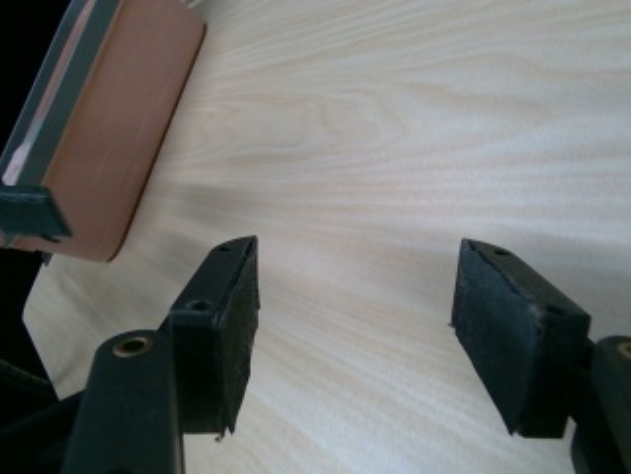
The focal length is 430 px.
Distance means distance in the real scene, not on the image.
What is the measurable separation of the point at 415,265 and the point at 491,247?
0.063 meters

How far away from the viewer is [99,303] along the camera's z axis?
0.368 m

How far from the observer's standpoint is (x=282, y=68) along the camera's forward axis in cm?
27.3

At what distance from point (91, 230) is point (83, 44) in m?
0.143

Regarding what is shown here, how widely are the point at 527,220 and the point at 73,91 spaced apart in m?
0.331

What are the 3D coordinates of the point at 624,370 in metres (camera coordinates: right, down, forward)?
(0.044, 0.019, 0.060)

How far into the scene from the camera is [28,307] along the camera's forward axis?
20.96 inches

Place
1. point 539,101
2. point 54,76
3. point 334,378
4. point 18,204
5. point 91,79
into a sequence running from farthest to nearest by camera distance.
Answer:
point 54,76 > point 91,79 > point 18,204 > point 334,378 > point 539,101

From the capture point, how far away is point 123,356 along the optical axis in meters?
0.064

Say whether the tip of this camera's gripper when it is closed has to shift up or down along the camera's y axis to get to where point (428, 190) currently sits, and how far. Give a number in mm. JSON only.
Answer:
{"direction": "up", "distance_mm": 24}

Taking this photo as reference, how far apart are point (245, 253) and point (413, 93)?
125 millimetres

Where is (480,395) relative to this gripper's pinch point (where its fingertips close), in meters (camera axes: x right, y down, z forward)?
(0.039, 0.040, 0.012)

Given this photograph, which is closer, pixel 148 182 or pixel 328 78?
pixel 328 78

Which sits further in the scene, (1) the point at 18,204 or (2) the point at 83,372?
(2) the point at 83,372

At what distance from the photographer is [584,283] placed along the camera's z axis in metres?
0.115

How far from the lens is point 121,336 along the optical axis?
0.069 metres

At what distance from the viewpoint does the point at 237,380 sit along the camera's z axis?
8.0 cm

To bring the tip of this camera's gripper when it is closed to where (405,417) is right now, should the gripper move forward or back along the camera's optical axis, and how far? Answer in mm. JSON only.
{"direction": "forward", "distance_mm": 26}

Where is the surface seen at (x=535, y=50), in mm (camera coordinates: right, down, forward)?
(77, -65, 148)

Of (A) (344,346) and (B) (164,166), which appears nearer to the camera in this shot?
(A) (344,346)

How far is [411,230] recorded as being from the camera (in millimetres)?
161

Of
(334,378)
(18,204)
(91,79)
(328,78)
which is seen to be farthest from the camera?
(91,79)

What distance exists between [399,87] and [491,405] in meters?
0.134

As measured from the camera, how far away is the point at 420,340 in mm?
144

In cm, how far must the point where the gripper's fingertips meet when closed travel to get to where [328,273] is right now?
7.3

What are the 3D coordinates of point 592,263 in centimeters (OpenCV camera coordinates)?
(7.5, 0.7, 11.5)

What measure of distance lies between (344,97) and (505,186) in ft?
0.346
